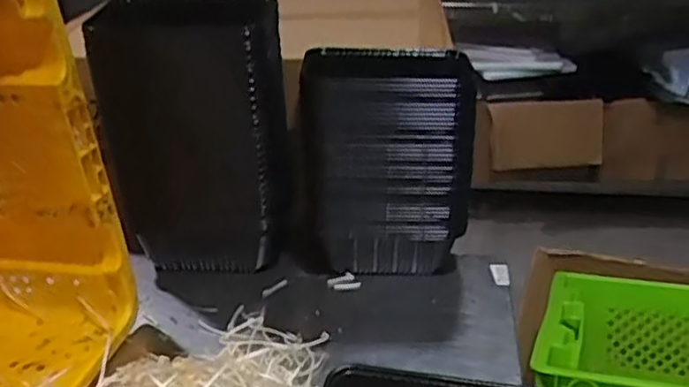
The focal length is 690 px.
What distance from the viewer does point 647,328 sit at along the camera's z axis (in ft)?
3.488

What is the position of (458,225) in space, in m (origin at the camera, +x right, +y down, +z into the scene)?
(0.127, 0.036, 0.764)

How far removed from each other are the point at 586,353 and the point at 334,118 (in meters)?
0.646

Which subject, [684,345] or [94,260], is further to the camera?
[684,345]

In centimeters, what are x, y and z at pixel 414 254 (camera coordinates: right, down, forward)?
(8.2, 7.0, 80.3)

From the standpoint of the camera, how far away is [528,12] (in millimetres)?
2383

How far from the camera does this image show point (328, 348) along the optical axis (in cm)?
71.0

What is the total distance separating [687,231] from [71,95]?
2.548 meters

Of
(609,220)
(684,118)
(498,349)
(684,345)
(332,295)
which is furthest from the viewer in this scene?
(609,220)

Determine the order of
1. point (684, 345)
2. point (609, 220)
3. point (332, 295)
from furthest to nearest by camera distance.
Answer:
point (609, 220)
point (684, 345)
point (332, 295)

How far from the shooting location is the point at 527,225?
253.6 centimetres

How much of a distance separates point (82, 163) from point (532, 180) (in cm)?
197.7

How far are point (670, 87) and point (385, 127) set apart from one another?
1931mm

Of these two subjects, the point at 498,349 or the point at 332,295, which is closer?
the point at 498,349

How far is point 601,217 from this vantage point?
253.1 centimetres

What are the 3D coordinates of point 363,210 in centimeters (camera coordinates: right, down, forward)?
(2.1, 1.9, 76.1)

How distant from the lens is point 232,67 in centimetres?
67.9

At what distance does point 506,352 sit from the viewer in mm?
701

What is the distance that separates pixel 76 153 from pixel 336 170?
260 millimetres

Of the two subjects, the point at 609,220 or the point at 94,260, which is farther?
the point at 609,220

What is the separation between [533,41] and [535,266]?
50.23 inches

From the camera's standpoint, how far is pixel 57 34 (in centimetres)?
59.7

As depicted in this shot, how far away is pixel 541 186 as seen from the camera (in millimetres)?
2463
